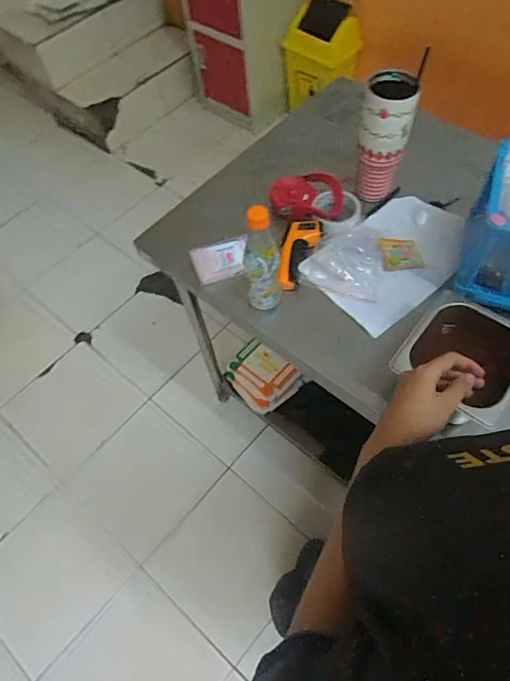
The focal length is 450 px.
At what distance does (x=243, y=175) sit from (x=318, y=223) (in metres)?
0.402

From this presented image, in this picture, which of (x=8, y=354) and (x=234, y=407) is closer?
(x=234, y=407)

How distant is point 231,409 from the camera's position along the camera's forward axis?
1.783m

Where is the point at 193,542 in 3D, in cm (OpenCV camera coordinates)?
(-20.8, 69.0, 148.5)

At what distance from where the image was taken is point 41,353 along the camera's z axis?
2161 mm

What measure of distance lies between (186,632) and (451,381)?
4.306 ft

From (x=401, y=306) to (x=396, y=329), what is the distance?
0.147ft

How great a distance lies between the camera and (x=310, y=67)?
2.225 metres

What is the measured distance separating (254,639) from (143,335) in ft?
3.802

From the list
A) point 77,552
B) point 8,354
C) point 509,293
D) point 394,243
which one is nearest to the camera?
point 509,293

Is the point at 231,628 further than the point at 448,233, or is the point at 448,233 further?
the point at 231,628

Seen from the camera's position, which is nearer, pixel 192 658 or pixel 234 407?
pixel 192 658

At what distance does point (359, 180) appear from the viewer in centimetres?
90.5

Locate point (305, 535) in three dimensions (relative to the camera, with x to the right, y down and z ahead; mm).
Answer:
(175, 672, 1482)

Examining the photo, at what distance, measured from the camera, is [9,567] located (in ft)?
4.722

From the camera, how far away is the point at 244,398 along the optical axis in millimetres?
1478

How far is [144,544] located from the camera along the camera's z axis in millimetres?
1508

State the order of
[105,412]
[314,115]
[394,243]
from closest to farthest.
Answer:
[394,243], [314,115], [105,412]

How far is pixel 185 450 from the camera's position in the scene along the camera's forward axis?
1711 millimetres

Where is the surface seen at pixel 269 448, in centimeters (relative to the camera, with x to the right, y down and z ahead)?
(5.1, 39.0, 157.7)

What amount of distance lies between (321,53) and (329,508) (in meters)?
1.956

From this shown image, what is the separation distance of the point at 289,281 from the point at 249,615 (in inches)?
44.43

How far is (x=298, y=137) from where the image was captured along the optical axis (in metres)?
1.103
